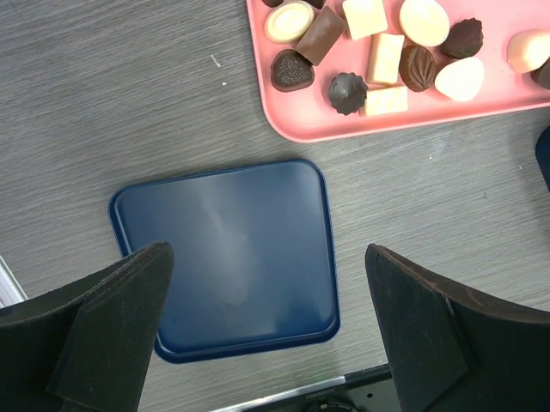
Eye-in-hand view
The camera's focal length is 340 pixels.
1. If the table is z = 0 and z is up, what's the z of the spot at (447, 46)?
approximately 1.8 centimeters
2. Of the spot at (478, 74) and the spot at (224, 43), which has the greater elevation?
the spot at (478, 74)
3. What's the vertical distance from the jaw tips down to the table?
approximately 14.7 centimeters
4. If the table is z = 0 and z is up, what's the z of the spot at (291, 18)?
approximately 1.6 centimeters
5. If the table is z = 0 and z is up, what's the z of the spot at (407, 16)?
approximately 1.7 centimeters
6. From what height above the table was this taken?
approximately 28.4 centimeters
